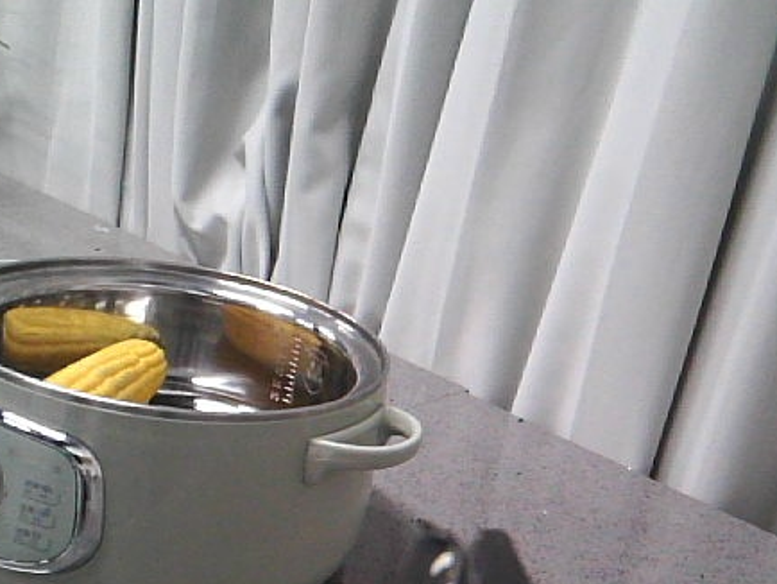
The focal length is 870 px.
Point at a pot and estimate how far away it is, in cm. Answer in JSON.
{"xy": [192, 509], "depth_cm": 40.9}
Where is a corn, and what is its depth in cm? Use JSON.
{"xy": [43, 335], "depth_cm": 53.6}
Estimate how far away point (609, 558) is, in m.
0.640
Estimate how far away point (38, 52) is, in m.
1.230
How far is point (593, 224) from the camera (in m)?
0.789
